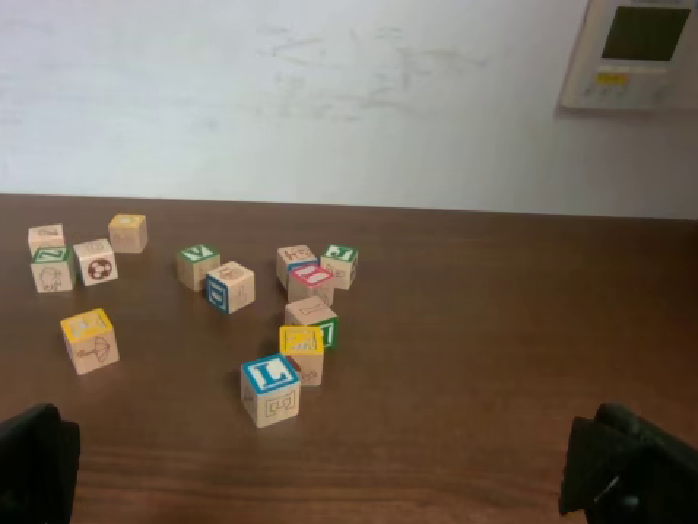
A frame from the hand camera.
> What gripper opening do I need for the stray cube near column 267, row 375? Use a full sentence.
Edge to edge, the stray cube near column 267, row 375 spans 1.6 in.
> For a two-finger grasp, how wide is the blue-faced cube near column 229, row 280? Use a full sentence.
Edge to edge, the blue-faced cube near column 229, row 280 spans 1.6 in.
> Estimate the distance from the camera to the stray cube near column 267, row 375. Use a full sentence.
In this image, the depth of the stray cube near column 267, row 375 is roughly 11.9 in.
